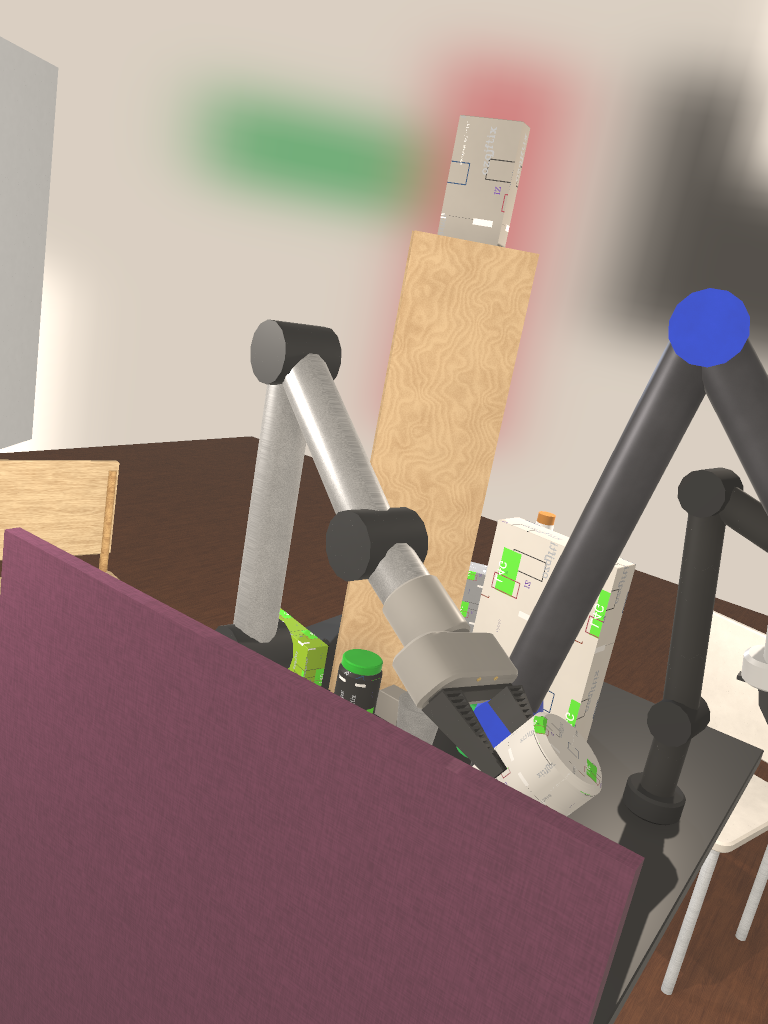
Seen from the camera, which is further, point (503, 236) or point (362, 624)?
point (362, 624)

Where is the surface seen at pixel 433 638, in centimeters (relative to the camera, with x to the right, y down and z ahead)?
(4.6, 11.8, 78.6)

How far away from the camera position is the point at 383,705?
129.7 centimetres

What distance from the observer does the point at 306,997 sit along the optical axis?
809 millimetres

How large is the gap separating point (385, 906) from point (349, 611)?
61.0cm

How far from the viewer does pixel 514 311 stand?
1.184 meters

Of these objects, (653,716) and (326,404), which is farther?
(653,716)

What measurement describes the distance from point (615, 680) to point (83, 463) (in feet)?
8.409

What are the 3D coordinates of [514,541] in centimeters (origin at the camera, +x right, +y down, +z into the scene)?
(19.7, 4.4, 126.8)

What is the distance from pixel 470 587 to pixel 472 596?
1.8 centimetres

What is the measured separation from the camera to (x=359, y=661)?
1262 millimetres

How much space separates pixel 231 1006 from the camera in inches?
34.42

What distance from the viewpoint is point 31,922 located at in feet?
3.549

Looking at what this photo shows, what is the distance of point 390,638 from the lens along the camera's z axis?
4.342ft

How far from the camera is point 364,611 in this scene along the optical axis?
1.314 metres

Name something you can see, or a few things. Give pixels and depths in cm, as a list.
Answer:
- box (483,179): 120.2 cm

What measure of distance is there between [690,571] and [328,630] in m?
0.709

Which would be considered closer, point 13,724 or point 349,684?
point 13,724
